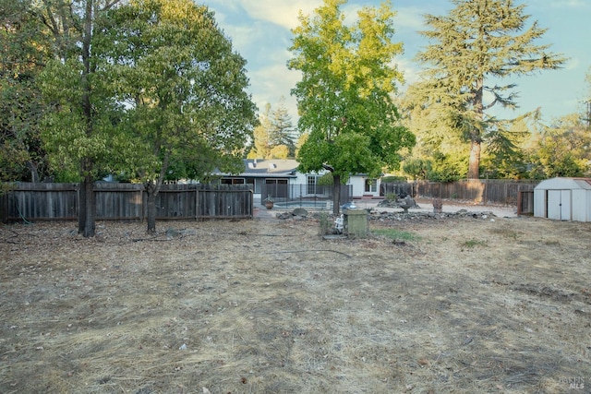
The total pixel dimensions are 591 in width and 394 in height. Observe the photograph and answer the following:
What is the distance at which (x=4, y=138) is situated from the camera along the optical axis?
8781 mm

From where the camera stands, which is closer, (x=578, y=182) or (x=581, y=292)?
(x=581, y=292)

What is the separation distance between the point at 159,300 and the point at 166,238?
545 centimetres

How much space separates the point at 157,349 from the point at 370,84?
14404 millimetres

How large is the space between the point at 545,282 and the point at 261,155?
2319 inches

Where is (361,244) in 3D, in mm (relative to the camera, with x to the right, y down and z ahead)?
(1750, 1248, 9406)

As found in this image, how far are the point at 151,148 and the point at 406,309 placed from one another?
26.5 ft

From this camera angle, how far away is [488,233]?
1186 centimetres

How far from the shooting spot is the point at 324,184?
28984 millimetres

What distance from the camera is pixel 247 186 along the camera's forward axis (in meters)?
15.1

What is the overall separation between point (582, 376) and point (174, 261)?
255 inches

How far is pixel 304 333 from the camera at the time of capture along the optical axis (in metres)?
3.83

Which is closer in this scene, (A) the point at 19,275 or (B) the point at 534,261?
(A) the point at 19,275

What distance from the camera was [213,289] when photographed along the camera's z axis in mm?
5355

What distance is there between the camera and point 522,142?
3438 centimetres

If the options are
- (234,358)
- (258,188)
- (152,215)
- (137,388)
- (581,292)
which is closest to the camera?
(137,388)

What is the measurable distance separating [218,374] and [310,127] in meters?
13.7

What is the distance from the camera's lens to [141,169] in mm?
9617

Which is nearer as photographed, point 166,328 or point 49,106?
point 166,328

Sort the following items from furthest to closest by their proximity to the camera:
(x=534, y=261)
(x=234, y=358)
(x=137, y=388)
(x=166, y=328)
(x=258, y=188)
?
(x=258, y=188)
(x=534, y=261)
(x=166, y=328)
(x=234, y=358)
(x=137, y=388)

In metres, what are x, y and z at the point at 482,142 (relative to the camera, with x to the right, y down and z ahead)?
(17.02, -4.96, 32.31)

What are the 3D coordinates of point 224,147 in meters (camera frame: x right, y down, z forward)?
(-2.19, -1.55, 11.01)

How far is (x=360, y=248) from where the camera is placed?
8.81 meters
